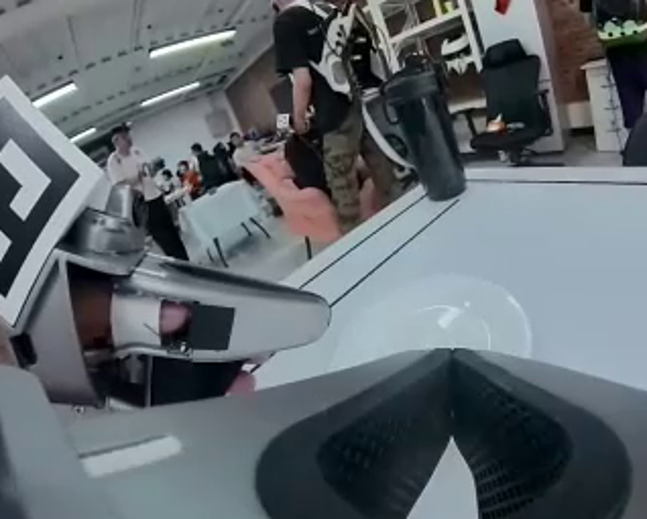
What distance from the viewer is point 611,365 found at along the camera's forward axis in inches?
5.23

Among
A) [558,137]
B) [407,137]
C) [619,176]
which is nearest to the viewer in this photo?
[619,176]

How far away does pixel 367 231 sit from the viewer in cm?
47.5

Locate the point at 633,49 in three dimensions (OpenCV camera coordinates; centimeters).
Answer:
(164.6, -116.7, 85.5)

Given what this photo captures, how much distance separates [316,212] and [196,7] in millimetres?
3661

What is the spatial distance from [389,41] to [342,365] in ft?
10.64

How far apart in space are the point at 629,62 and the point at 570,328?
6.776 ft

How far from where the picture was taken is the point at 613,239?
19.4 centimetres

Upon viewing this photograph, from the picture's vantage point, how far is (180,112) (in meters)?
5.89

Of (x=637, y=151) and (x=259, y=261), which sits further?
(x=259, y=261)

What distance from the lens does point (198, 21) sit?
3831mm

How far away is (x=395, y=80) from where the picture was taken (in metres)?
0.36

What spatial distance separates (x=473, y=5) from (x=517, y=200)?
8.465ft

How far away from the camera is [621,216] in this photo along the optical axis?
20.5cm

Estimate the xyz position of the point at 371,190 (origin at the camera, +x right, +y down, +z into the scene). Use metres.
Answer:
(0.280, -0.423, 1.887)

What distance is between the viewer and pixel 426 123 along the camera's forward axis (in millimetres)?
367

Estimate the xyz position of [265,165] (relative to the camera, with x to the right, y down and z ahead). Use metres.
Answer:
(-0.398, -0.591, 2.058)

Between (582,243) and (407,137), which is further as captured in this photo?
(407,137)

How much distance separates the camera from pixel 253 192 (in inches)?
130.00

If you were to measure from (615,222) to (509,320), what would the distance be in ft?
0.52

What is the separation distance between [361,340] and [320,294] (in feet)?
0.40

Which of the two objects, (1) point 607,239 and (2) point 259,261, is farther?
(2) point 259,261

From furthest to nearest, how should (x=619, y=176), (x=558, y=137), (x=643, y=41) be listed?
(x=558, y=137) → (x=643, y=41) → (x=619, y=176)
